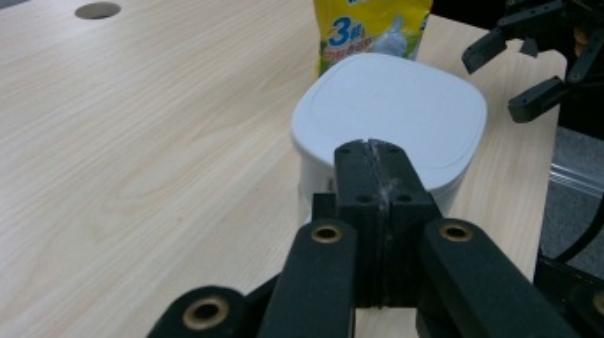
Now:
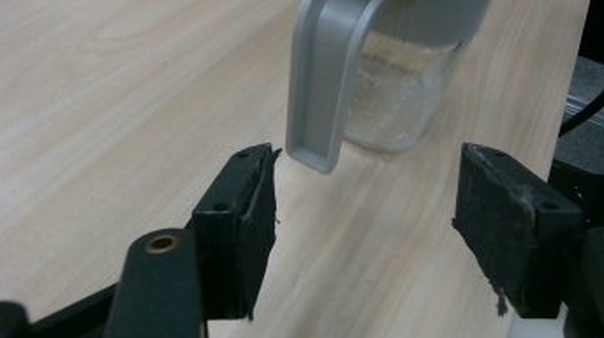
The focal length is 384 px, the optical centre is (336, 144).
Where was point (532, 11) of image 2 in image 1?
[506, 140]
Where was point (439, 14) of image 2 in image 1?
hidden
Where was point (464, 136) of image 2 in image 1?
hidden
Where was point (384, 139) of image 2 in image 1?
hidden
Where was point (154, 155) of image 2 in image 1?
hidden
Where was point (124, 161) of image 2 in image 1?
[142, 328]
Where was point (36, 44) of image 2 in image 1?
[66, 206]
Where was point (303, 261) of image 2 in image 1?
out of view
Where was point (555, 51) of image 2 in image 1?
[528, 183]
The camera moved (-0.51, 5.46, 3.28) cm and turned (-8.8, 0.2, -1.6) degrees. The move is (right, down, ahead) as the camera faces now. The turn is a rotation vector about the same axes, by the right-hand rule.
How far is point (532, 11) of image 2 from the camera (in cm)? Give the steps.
Match in image 1: (506, 140)
Lens distortion: small
Corrected for the turn = (506, 140) rotated by (8.8, -0.2, 1.6) degrees = (507, 85)
Disparity in y = 85 − 11 = 74 px
Pixels from centre = 85 − 144 = -59 px
Depth = (focal length × move down − pixels from centre × move ahead) ÷ disparity = (384 × 5.46 − (-59) × 3.28) ÷ 74 = (2096.64 − (-193.52)) ÷ 74 = 2290.16 ÷ 74 = 30.9 cm
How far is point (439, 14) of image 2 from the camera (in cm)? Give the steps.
Match in image 1: hidden, so can't triangulate
Depth ≈ 13.4 cm
